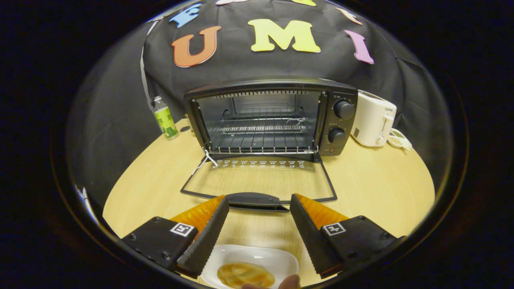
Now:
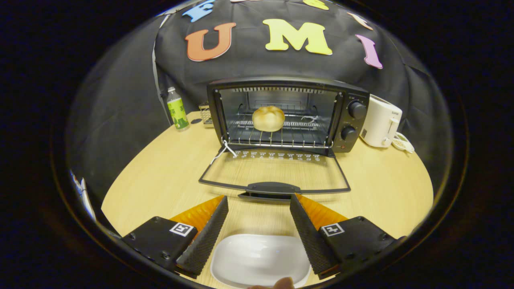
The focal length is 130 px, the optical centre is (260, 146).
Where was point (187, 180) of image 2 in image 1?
[175, 189]
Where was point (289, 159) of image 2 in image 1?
[272, 166]
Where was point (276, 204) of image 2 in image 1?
[262, 214]
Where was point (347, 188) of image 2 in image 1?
[334, 197]
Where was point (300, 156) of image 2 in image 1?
[283, 163]
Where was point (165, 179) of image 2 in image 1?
[156, 188]
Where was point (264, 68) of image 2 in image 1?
[250, 70]
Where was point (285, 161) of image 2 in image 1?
[270, 169]
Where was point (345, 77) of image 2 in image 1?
[336, 74]
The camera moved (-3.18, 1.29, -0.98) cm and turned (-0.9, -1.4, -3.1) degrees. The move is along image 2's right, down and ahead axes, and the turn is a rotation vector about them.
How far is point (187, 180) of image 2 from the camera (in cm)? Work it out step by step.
Match in image 1: (175, 189)
Lens distortion: too large to triangulate
Depth by eye ≈ 25.4 cm
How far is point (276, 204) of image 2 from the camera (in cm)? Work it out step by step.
Match in image 1: (262, 214)
Lens distortion: too large to triangulate
Depth by eye ≈ 20.0 cm
